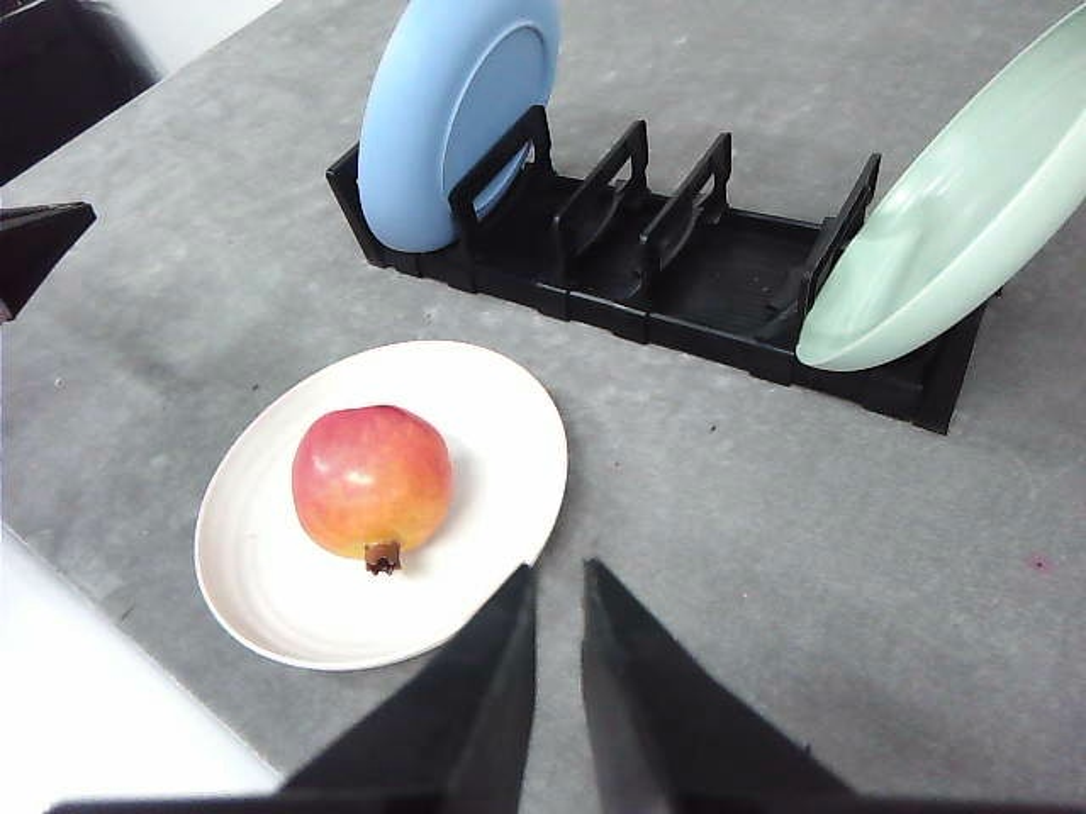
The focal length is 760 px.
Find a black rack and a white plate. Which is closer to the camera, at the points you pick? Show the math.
Black rack: pixel (688, 272), depth: about 49.3 cm
White plate: pixel (302, 606), depth: about 38.6 cm
Comparison: 38.6 < 49.3
Answer: white plate
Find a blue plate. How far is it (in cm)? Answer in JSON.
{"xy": [465, 66], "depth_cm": 41.8}
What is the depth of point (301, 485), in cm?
35.7
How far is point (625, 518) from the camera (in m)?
0.39
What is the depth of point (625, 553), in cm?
38.1
